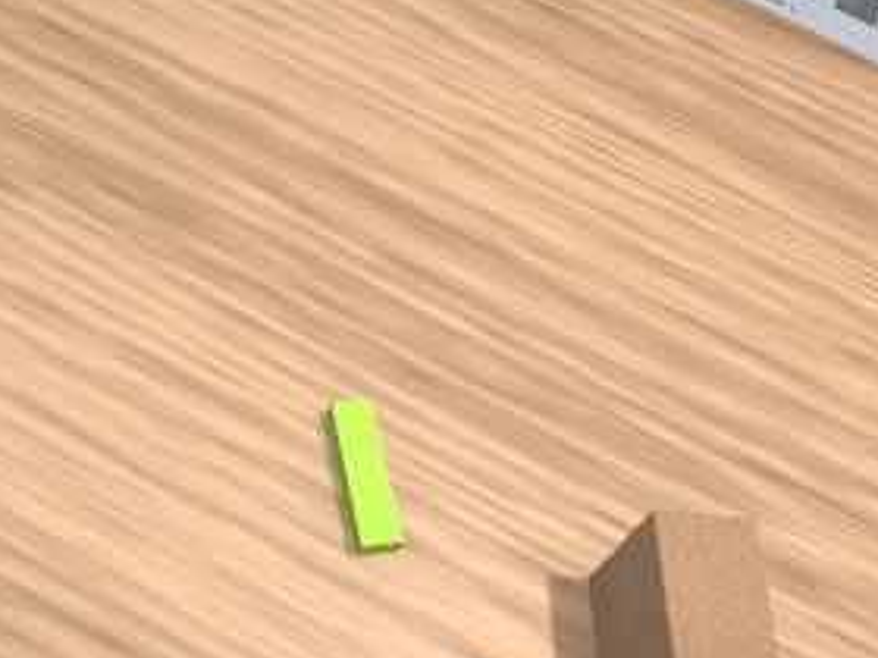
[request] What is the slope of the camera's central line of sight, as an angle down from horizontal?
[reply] 56 degrees.
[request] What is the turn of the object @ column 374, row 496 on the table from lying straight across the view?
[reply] 76 degrees.
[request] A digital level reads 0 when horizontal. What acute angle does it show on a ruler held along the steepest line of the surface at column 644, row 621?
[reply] 90 degrees.
